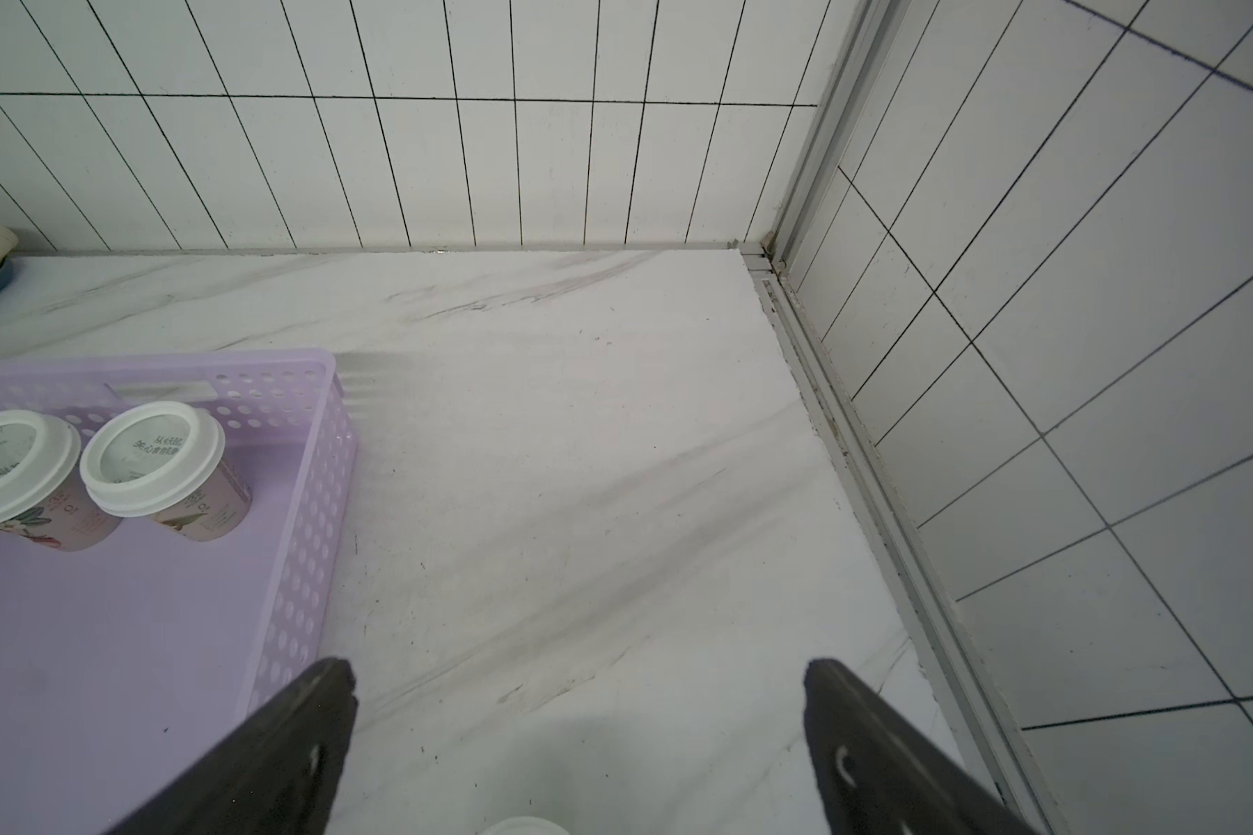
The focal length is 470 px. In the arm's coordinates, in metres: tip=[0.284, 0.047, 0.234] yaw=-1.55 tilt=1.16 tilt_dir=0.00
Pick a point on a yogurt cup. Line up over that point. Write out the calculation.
Yogurt cup: at (158, 471)
Spot straight below the gripper: (560, 779)
Gap right in the image ≈ -0.239 m
Gap up in the image ≈ 0.126 m
Image right, in the arm's axes = (cos(yaw), sin(yaw)) = (cos(-1.55), sin(-1.55)) = (0.021, -1.000)
Image up, in the arm's axes = (-sin(yaw), cos(yaw)) = (1.000, 0.021)
Move = gap right × image right + gap up × image up = -0.239 × (0.021, -1.000) + 0.126 × (1.000, 0.021) = (0.121, 0.242) m
Goal = tip + move = (0.284, 0.047) + (0.121, 0.242) = (0.405, 0.289) m
Distance to move = √(0.121² + 0.242²) = 0.271 m
Lined up before moving (within 0.02 m)? 0.271 ≥ 0.02, so no
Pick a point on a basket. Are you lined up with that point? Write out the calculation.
Basket: at (106, 653)
Spot straight below the gripper: (560, 779)
Gap right in the image ≈ -0.281 m
Gap up in the image ≈ 0.054 m
Image right, in the arm's axes = (cos(yaw), sin(yaw)) = (cos(-1.55), sin(-1.55)) = (0.021, -1.000)
Image up, in the arm's axes = (-sin(yaw), cos(yaw)) = (1.000, 0.021)
Move = gap right × image right + gap up × image up = -0.281 × (0.021, -1.000) + 0.054 × (1.000, 0.021) = (0.048, 0.282) m
Goal = tip + move = (0.284, 0.047) + (0.048, 0.282) = (0.332, 0.329) m
Distance to move = √(0.048² + 0.282²) = 0.286 m
Lined up (within 0.02 m)? 0.286 ≥ 0.02, so no
